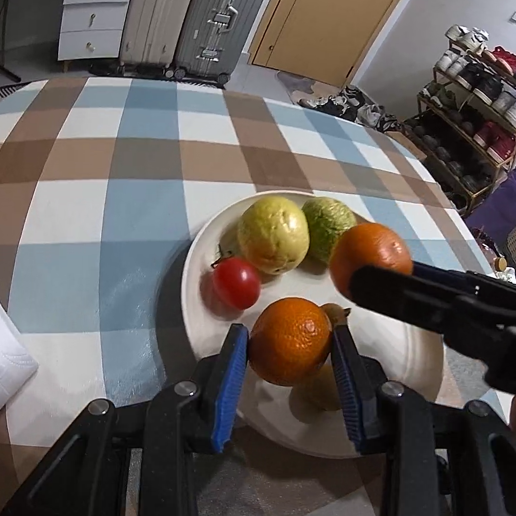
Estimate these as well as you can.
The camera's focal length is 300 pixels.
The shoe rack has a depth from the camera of 121.7 centimetres.
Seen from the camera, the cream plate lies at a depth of 21.3 centimetres.
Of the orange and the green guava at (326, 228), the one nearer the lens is the orange.
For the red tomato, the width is 2.7 centimetres.
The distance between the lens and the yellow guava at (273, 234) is 17.5 centimetres.
